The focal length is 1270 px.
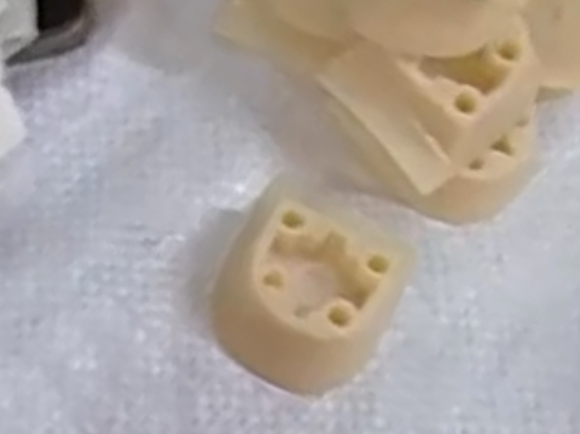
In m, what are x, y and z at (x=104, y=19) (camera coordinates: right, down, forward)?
(-0.046, -0.049, 0.313)

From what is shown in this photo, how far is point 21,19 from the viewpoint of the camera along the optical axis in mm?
286

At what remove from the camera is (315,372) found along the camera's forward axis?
28.2 cm

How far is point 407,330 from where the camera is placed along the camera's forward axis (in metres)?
0.30

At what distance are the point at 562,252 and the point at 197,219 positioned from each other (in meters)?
0.09

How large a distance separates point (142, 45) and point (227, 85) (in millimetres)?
24

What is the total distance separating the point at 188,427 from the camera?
0.925 feet

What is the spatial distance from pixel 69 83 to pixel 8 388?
0.256ft

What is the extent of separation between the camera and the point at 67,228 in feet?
0.95

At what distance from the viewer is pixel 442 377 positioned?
297 millimetres

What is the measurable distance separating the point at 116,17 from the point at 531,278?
0.12 metres

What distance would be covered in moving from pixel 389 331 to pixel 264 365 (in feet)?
0.11

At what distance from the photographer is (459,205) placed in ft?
1.03

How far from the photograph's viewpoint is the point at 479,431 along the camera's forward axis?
0.29 metres

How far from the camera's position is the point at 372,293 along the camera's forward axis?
0.942 ft

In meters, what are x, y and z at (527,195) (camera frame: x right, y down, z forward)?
(0.057, -0.005, 0.319)

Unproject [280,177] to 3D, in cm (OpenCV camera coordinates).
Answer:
(-0.2, -1.0, 31.1)

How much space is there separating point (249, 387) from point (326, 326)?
0.92 inches
